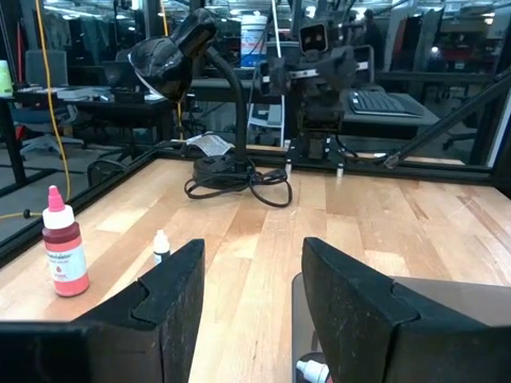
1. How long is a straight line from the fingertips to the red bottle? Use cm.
29.1 centimeters
